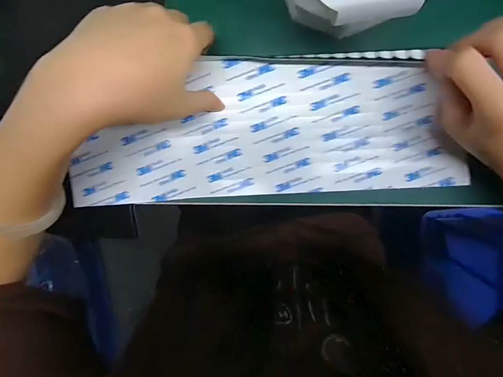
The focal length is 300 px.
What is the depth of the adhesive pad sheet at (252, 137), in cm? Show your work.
Opposite edges: (69, 175), (464, 154)
Actual size ≈ 32.3 cm
Size in the image = sqrt((464 - 69)^2 + (175 - 154)^2) = 396 px
Depth = focal length * actual size / size in the image = 300 * 32.3 / 396 = 24.5 cm
